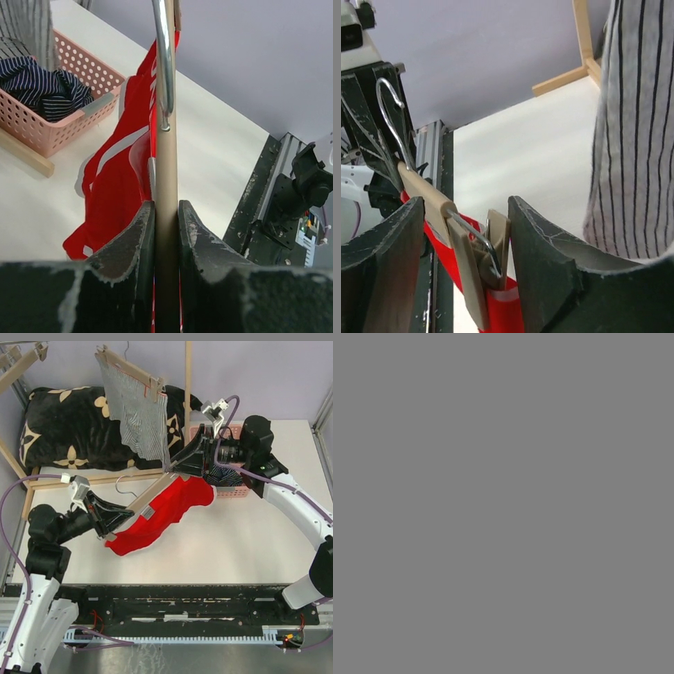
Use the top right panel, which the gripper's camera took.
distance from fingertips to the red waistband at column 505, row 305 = 5 cm
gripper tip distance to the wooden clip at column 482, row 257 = 3 cm
